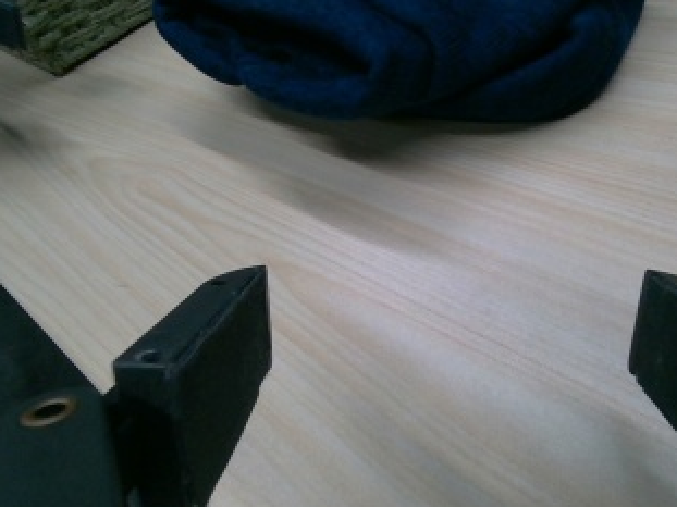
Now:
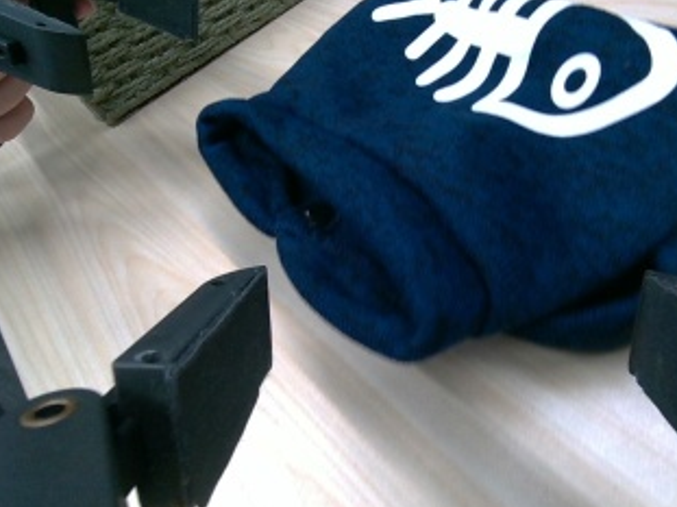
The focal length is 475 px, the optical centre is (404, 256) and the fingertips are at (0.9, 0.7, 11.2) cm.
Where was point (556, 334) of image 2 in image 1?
[495, 92]
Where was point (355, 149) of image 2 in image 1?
out of view
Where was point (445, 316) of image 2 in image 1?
[395, 52]
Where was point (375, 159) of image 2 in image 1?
out of view
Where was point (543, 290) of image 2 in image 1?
[478, 46]
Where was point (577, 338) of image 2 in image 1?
[515, 97]
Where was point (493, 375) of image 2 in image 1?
[446, 163]
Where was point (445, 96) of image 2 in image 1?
out of view
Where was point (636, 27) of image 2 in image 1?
out of view
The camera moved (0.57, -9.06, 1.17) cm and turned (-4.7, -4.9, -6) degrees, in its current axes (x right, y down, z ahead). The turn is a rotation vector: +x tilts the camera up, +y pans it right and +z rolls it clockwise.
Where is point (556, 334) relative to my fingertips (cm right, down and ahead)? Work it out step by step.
In image 1: (495, 92)
Lens distortion: small
Corrected for the turn = (495, 92) rotated by (4.7, 4.9, 6) degrees = (561, 56)
Disparity in y = 56 - 334 = -278 px
Pixels from centre = 56 - 256 = -200 px
Depth = (focal length * move down - pixels from centre * move ahead) / disparity = (475 * (-9.06) - (-200) * 1.17) / (-278) = (-4303.5 - (-234)) / (-278) = -4069.5 / (-278) = 14.6 cm
Right of the camera = (x - centre x) * depth / focal length = (556 - 404) * 14.6 / 475 = 4.7 cm
Down from the camera = (y - centre y) * depth / focal length = (334 - 256) * 14.6 / 475 = 2.4 cm
From the fingertips = (right, down, depth) - fingertips = (4.7, 2.4, 14.6) - (0.9, 0.7, 11.2) = (3.8, 1.7, 3.4) cm
If I closed now, would that point be between the fingertips? no
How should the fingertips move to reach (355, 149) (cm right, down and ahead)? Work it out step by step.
In image 1: out of view, so can't triangulate
Depth ≈ 18.0 cm
Right of the camera = (x - centre x) * depth / focal length = (355 - 404) * 18.0 / 475 = -1.9 cm
Down from the camera = (y - centre y) * depth / focal length = (149 - 256) * 18.0 / 475 = -4.1 cm
From the fingertips = (right, down, depth) - fingertips = (-1.9, -4.1, 18.0) - (0.9, 0.7, 11.2) = (-2.8, -4.8, 6.8) cm
If I closed now, would that point be between the fingertips? no
